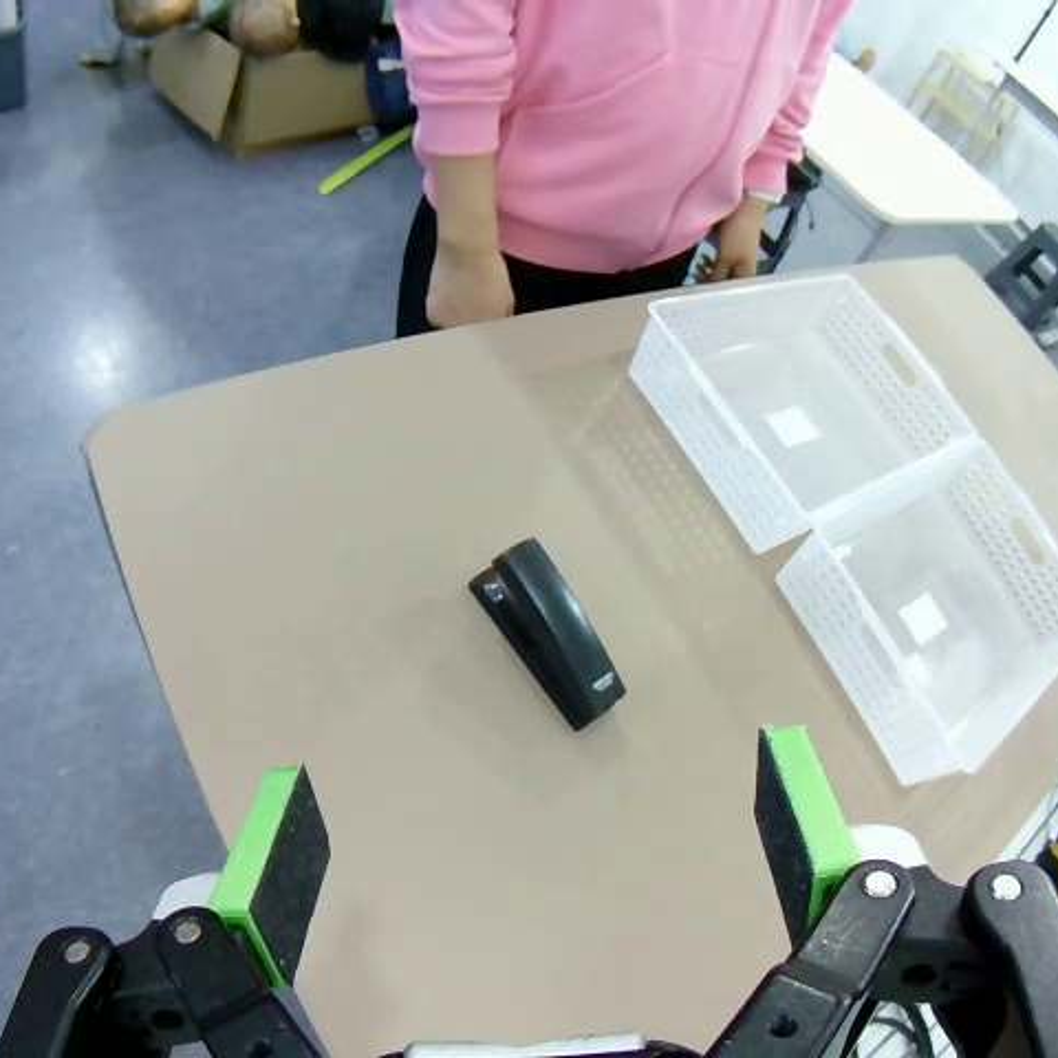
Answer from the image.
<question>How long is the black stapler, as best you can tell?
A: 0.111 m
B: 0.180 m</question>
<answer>A</answer>
